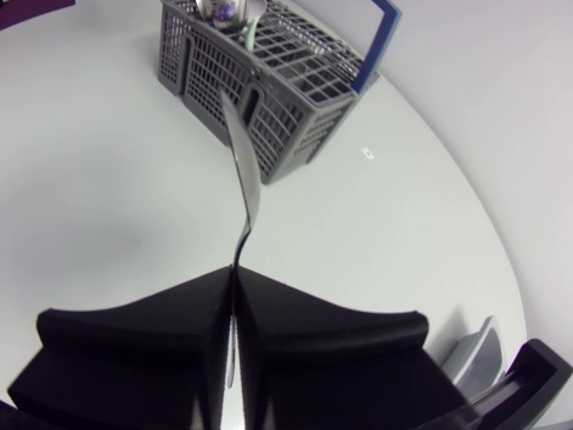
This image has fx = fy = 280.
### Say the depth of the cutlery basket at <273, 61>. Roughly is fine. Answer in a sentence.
The cutlery basket at <273, 61> is at a depth of 21 cm.

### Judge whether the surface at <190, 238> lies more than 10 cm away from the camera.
Yes

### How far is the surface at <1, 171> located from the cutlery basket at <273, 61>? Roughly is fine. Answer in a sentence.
Measured point to point, the surface at <1, 171> and the cutlery basket at <273, 61> are 31 cm apart.

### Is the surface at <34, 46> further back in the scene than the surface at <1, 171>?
Yes

